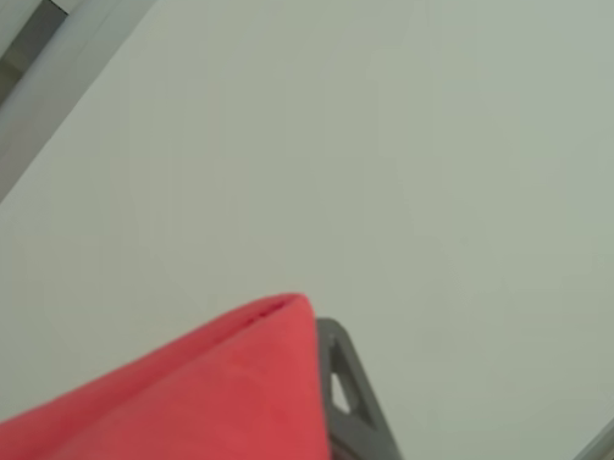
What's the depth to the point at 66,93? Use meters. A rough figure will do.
The point at 66,93 sits about 0.45 meters away.

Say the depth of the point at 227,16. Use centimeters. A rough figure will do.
Roughly 46 centimeters from the viewpoint.

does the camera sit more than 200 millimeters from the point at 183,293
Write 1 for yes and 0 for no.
1

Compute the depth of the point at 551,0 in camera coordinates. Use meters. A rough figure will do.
Depth: 0.56 meters.

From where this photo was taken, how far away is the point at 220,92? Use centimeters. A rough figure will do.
The depth is 48 centimeters.

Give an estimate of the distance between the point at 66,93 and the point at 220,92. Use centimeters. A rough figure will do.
Estimated: 11 centimeters.

